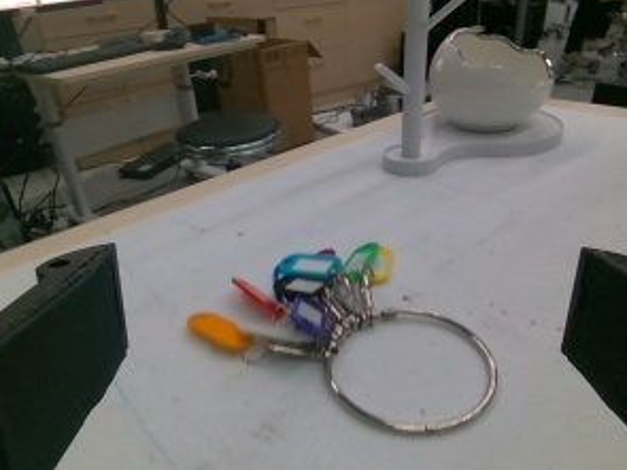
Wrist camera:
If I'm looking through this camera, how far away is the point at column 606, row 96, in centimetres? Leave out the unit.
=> 186.0
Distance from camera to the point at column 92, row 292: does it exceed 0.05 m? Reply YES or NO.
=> YES.
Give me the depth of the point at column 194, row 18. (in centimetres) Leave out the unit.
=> 230.9
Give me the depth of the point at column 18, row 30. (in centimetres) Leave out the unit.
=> 148.3
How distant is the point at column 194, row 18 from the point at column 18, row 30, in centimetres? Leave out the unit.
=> 99.9
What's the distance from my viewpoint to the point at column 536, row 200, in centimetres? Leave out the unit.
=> 41.2
